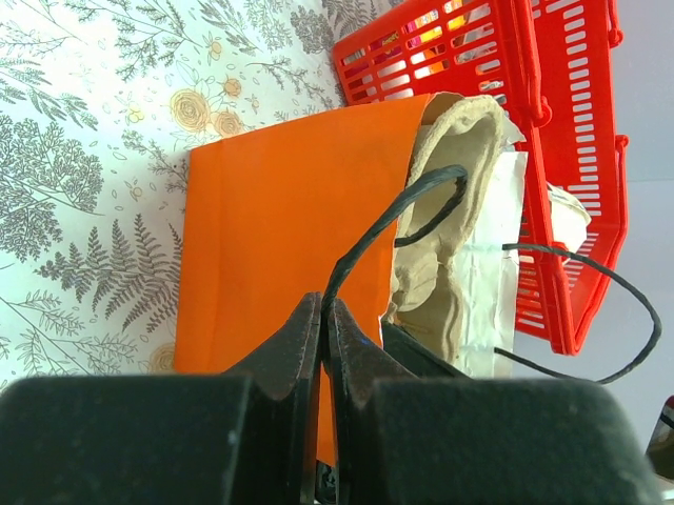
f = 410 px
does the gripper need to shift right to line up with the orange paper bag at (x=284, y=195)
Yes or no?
no

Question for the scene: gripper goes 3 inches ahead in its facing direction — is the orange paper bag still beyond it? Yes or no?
yes

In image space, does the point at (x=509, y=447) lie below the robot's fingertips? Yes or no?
yes

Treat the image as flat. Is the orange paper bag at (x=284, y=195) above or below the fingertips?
above

